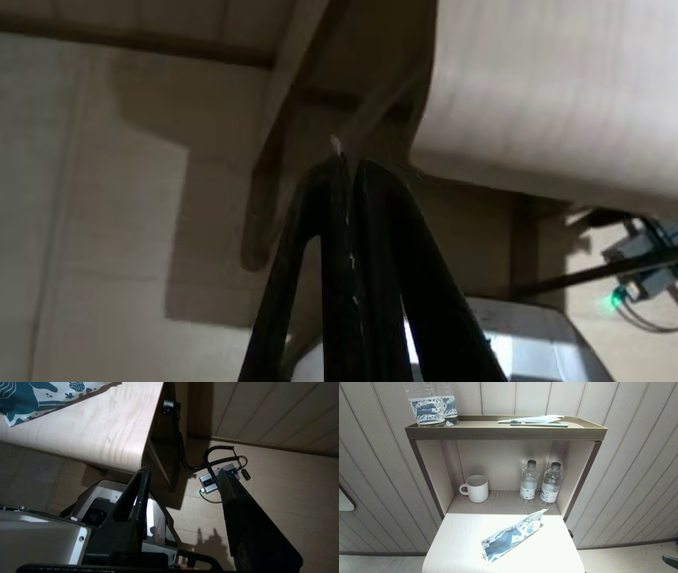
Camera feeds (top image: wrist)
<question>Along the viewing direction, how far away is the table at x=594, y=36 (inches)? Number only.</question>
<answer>14.1</answer>
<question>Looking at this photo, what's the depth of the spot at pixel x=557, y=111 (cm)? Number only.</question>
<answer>35.0</answer>
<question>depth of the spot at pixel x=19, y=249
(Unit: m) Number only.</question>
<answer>0.990</answer>
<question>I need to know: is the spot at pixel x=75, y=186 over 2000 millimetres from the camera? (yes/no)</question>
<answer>No.</answer>
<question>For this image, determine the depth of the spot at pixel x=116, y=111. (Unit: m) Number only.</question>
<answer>1.065</answer>
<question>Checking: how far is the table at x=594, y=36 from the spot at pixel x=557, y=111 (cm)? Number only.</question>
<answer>4.5</answer>
